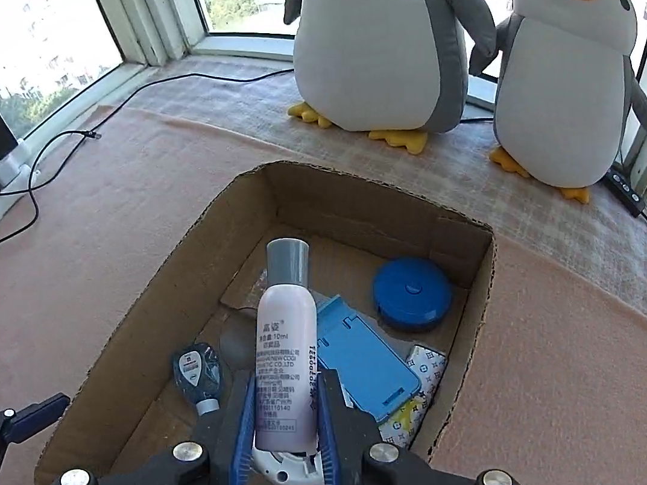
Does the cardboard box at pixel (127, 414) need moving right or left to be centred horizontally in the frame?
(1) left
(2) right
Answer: (2)
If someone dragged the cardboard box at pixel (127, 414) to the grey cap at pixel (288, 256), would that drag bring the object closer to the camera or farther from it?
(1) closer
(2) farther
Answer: (1)
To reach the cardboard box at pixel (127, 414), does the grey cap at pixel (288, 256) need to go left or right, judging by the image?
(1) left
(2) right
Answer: (1)
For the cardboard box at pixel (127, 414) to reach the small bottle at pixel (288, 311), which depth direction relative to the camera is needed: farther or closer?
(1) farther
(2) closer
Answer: (2)
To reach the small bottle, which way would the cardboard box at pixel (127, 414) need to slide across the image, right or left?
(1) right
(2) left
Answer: (1)
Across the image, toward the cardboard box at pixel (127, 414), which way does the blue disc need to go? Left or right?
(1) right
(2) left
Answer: (2)
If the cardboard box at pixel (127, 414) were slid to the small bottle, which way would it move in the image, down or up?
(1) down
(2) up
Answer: (2)
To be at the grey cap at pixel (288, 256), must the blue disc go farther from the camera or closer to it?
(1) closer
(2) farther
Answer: (1)
